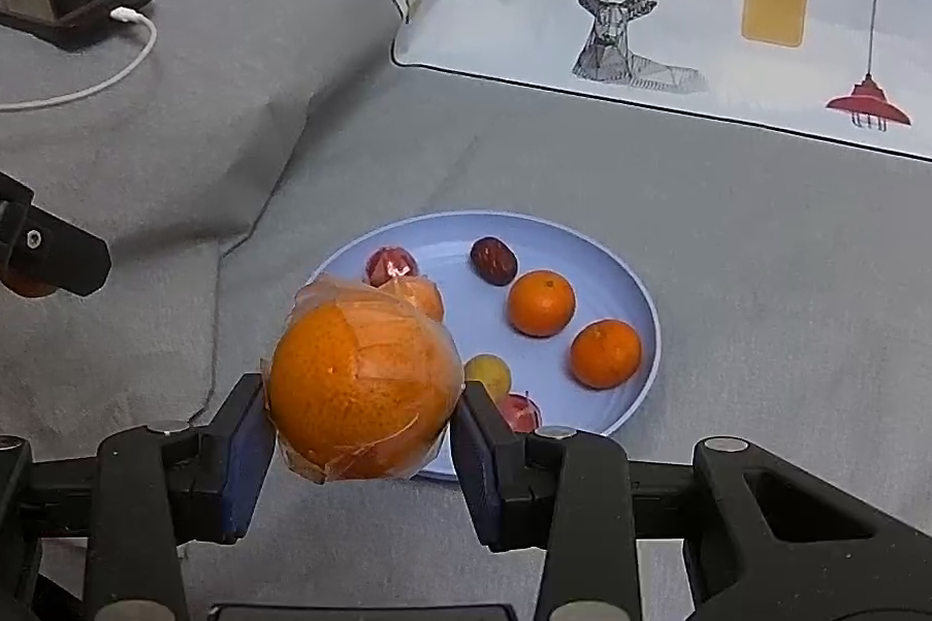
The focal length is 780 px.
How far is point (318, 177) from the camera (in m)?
0.571
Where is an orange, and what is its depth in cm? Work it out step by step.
Location: (539, 299)
Edges: (507, 303), (575, 303)
Span in pixels = 575 - 507 = 68 px
Physical span: about 3.7 cm
Distance = focal length * physical span / span in pixels = 780 * 3.7 / 68 = 42.4 cm
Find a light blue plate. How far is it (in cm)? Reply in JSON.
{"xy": [442, 238], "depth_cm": 47.6}
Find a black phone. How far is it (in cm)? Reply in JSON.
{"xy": [52, 1], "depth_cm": 46.5}
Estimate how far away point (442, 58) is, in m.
0.710
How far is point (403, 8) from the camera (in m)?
0.665
